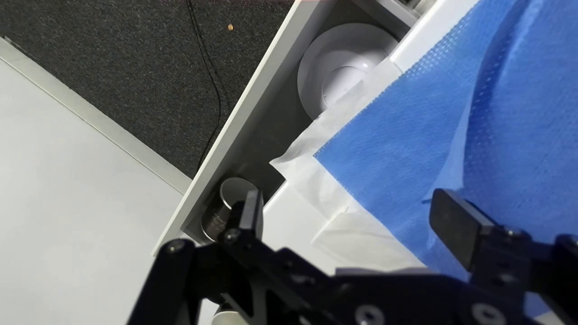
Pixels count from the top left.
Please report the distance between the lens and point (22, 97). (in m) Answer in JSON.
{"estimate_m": 1.428}
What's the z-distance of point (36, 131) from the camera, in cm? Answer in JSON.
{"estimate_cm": 134.9}
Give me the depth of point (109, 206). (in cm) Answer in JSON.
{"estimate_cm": 129.5}
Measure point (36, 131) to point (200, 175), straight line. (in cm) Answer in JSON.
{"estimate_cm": 131.4}
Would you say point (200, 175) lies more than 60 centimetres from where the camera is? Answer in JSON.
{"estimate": false}
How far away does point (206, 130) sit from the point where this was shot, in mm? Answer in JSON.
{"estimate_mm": 1462}
